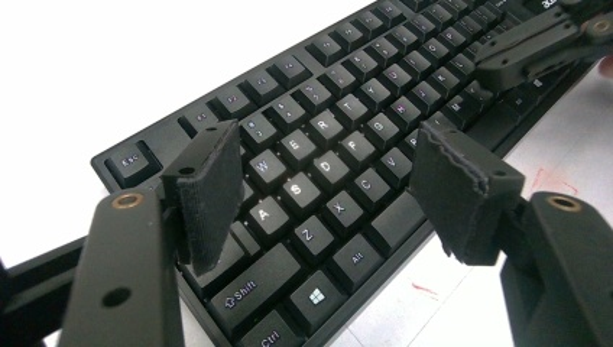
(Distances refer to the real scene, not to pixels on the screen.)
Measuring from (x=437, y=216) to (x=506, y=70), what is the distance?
0.107 meters

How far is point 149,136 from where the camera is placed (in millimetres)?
149

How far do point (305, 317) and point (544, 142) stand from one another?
0.614 feet

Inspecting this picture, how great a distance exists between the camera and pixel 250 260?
0.133 m

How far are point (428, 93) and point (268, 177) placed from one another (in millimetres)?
105

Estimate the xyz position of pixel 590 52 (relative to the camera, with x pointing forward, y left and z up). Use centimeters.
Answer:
(14.5, -13.2, 5.6)

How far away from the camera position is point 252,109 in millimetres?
163

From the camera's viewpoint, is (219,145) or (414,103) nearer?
(219,145)

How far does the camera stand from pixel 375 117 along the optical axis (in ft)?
0.543

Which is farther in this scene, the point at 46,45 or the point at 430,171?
the point at 46,45

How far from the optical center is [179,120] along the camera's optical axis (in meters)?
0.156

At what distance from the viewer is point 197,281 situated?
123 millimetres

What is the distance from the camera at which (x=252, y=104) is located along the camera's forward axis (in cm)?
16.2

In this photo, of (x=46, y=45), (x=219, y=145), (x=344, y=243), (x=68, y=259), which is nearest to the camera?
(x=68, y=259)

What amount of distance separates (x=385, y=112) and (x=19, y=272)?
0.158 meters

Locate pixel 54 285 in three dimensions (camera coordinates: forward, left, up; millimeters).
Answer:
(64, 52, -23)

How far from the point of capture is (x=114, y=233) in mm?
65
